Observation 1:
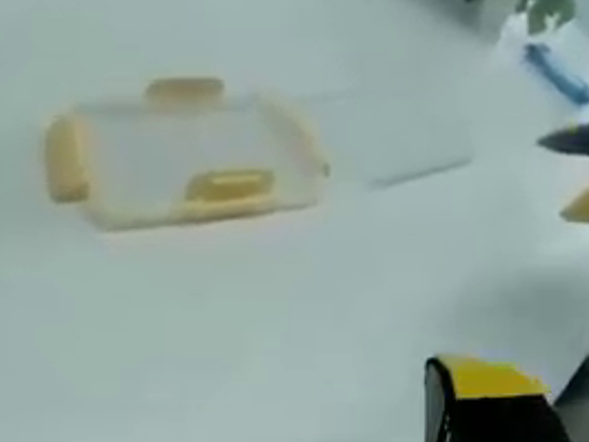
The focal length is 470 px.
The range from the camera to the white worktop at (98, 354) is 21.8 centimetres.
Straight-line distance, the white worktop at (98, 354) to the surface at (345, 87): 35.9 centimetres.
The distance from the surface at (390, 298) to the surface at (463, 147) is 24.7 centimetres.
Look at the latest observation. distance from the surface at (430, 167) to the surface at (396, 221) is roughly 9.8 centimetres
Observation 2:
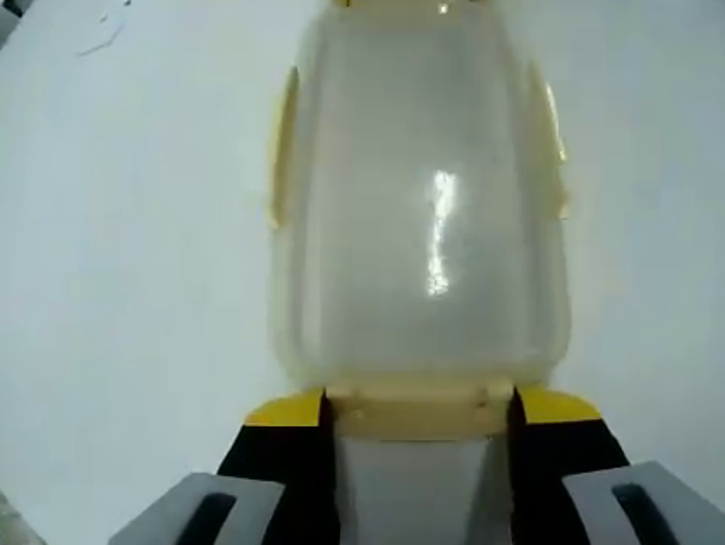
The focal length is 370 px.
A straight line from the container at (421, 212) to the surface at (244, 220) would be 7.9 centimetres long.
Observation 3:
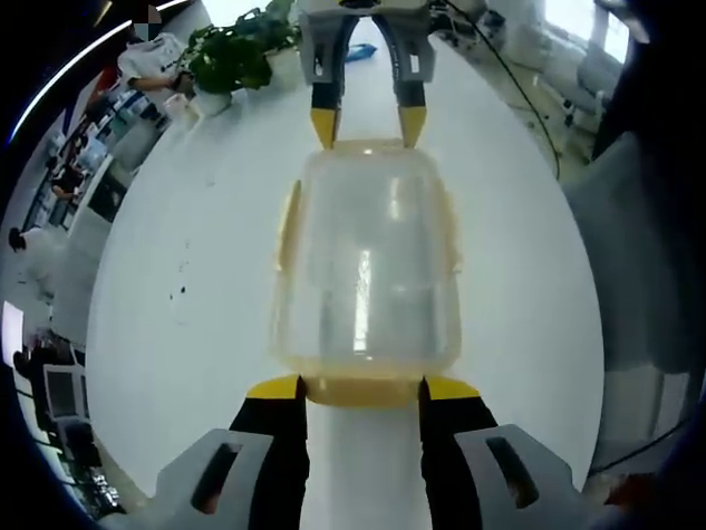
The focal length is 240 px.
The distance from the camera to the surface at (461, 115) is 32.8 centimetres.
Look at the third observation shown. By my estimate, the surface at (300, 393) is 9.4 centimetres from the camera.
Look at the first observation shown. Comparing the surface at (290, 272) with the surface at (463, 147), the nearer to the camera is the surface at (290, 272).
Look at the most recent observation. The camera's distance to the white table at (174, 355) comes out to 25.9 centimetres.
